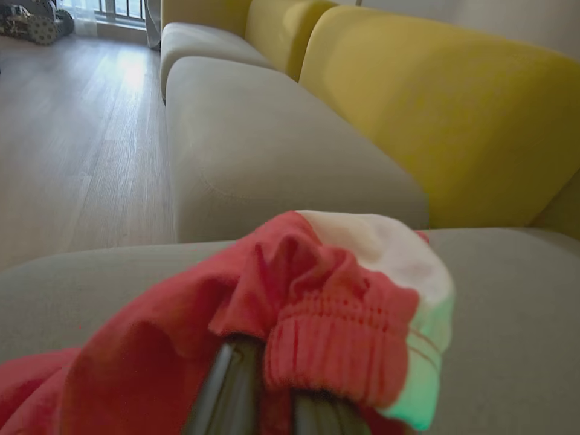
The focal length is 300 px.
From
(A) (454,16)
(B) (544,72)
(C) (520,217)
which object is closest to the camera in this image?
(B) (544,72)

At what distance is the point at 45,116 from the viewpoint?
1.276 metres

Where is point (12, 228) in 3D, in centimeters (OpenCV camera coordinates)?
(-74.1, 2.8, 74.7)

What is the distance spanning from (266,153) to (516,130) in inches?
18.81

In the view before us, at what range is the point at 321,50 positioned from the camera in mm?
1195

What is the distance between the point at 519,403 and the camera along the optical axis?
0.936 ft

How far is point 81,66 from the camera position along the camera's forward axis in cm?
192.8

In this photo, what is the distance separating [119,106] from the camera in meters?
1.544

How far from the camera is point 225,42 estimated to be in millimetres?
1651

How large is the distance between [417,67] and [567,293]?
581 millimetres

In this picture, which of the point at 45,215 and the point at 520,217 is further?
the point at 45,215

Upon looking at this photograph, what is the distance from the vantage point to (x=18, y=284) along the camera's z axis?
0.281 m

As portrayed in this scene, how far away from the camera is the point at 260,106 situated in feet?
2.824

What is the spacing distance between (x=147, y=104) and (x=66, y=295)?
1671mm

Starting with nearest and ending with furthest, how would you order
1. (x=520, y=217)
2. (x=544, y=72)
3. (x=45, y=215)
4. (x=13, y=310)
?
(x=13, y=310) → (x=544, y=72) → (x=520, y=217) → (x=45, y=215)

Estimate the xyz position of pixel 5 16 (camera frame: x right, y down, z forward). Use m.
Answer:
(-2.219, -1.572, 2.123)

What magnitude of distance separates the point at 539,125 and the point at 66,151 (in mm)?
1423

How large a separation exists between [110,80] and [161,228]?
4.999 ft

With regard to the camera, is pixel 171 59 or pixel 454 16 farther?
pixel 171 59

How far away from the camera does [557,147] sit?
0.584 meters

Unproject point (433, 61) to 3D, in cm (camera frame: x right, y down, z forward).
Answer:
(34.3, -37.2, 73.0)

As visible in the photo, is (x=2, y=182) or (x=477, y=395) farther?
(x=2, y=182)

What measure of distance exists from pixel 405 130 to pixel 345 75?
37.5 cm
